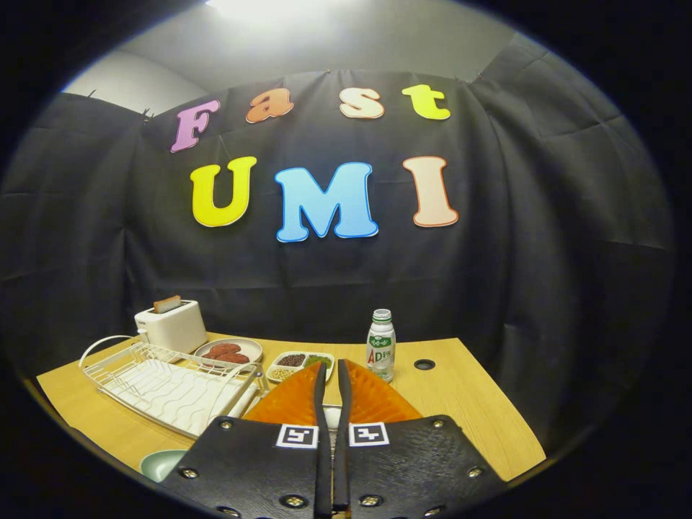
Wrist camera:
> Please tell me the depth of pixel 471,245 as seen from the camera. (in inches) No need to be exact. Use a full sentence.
From where the picture was taken, pixel 471,245 is about 30 in away.
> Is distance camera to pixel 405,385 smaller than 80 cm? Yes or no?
Yes
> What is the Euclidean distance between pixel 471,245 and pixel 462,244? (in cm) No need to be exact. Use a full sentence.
The distance from pixel 471,245 to pixel 462,244 is 4 cm.
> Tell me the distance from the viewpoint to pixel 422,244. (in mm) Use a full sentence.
In this image, the depth of pixel 422,244 is roughly 774 mm.
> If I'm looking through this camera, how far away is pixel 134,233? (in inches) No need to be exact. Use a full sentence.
The estimated depth of pixel 134,233 from the camera is 30 in.
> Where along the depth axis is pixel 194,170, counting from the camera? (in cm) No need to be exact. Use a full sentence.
The distance between the lens and pixel 194,170 is 76 cm.
